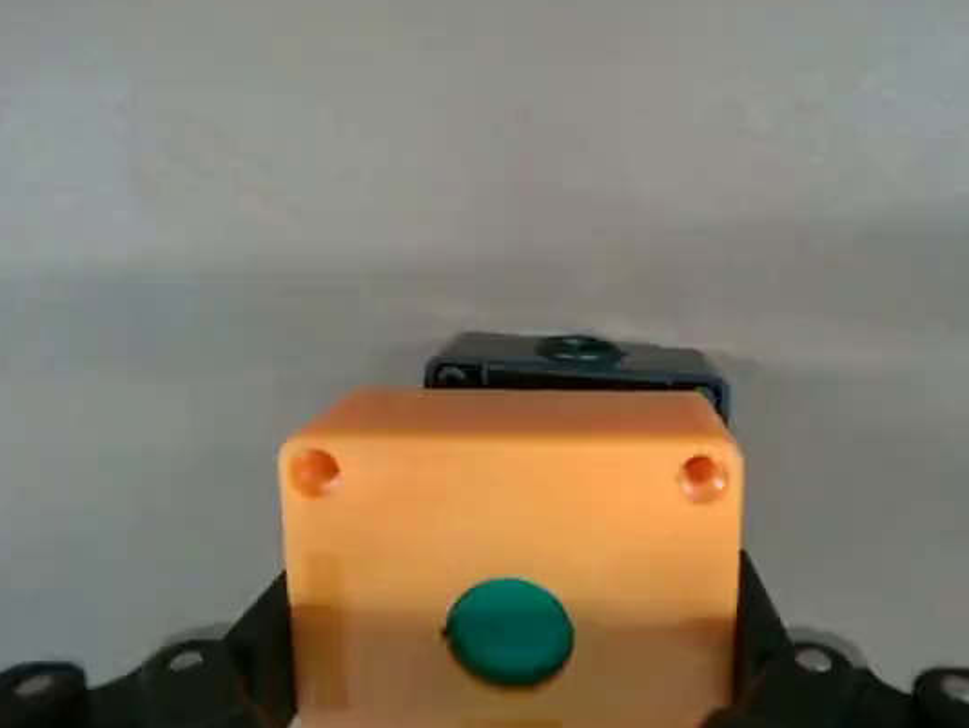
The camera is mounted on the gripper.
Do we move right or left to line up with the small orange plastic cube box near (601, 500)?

Right for the small orange plastic cube box.

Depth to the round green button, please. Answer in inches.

4.6 inches, roughly.

